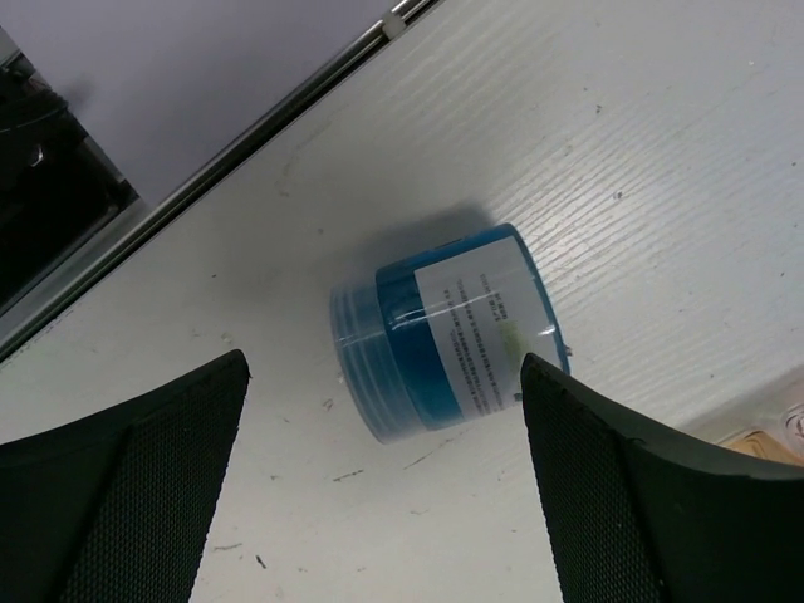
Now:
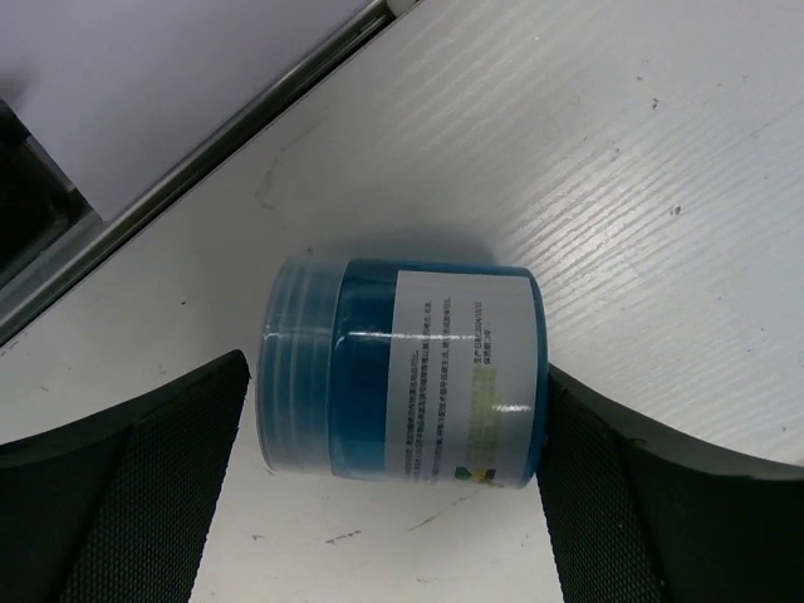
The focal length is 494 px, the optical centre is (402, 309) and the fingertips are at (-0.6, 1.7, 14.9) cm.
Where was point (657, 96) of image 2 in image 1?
[600, 103]
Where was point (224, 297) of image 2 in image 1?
[248, 271]
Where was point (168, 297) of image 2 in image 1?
[200, 271]
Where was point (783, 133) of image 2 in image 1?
[700, 133]
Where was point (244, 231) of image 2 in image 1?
[265, 215]
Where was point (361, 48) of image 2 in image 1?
[361, 65]
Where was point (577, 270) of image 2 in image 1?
[539, 245]
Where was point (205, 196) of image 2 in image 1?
[232, 186]
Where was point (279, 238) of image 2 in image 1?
[295, 220]
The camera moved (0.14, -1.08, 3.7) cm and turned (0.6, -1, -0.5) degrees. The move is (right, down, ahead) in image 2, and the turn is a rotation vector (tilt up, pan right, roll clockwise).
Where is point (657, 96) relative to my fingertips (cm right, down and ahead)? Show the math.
Match in image 1: (600, 103)
Lens distortion: small
Corrected for the turn = (600, 103) rotated by (-0.6, 1, 0.5) degrees = (611, 109)
Parallax in x = 611 - 657 = -46 px
Pixels from centre = 611 - 402 = 209 px
Depth = (focal length * move right - pixels from centre * move ahead) / parallax = (494 * 0.14 - 209 * 3.7) / (-46) = (69.16 - 773.3) / (-46) = -704.14 / (-46) = 15.3 cm
Right of the camera = (x - centre x) * depth / focal length = (657 - 402) * 15.3 / 494 = 7.9 cm
Down from the camera = (y - centre y) * depth / focal length = (96 - 309) * 15.3 / 494 = -6.6 cm
Offset = (right, down, depth) - fingertips = (7.9, -6.6, 15.3) - (-0.6, 1.7, 14.9) = (8.5, -8.3, 0.4) cm
Between the fingers? no
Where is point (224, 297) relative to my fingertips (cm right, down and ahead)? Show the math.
Match in image 1: (248, 271)
Lens distortion: small
Corrected for the turn = (248, 271) rotated by (-0.6, 1, 0.5) degrees = (258, 275)
Parallax in x = 258 - 224 = 34 px
Pixels from centre = 258 - 402 = -144 px
Depth = (focal length * move right - pixels from centre * move ahead) / parallax = (494 * 0.14 - (-144) * 3.7) / 34 = (69.16 - (-532.8)) / 34 = 601.96 / 34 = 17.7 cm
Right of the camera = (x - centre x) * depth / focal length = (224 - 402) * 17.7 / 494 = -6.4 cm
Down from the camera = (y - centre y) * depth / focal length = (297 - 309) * 17.7 / 494 = -0.4 cm
Offset = (right, down, depth) - fingertips = (-6.4, -0.4, 17.7) - (-0.6, 1.7, 14.9) = (-5.8, -2.1, 2.8) cm
Between the fingers? no
